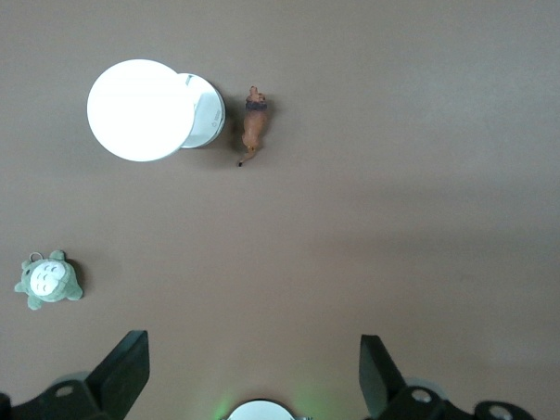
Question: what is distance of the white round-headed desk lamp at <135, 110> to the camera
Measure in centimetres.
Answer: 39.8 centimetres

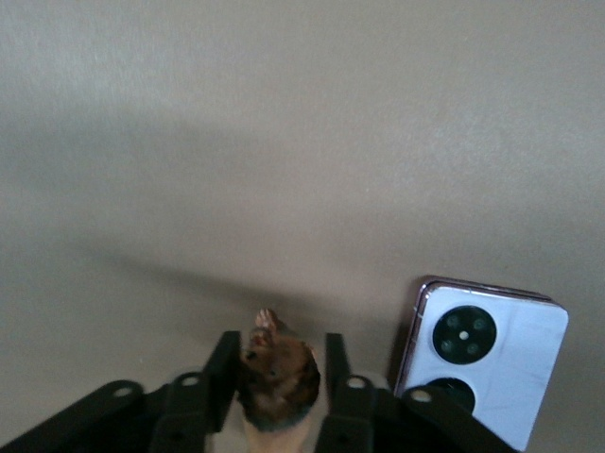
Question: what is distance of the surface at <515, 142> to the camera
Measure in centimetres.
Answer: 17.7 centimetres

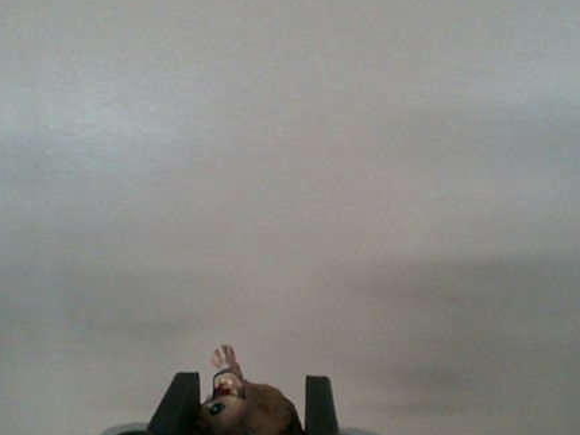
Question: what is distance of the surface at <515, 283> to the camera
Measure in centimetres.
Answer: 31.0 centimetres

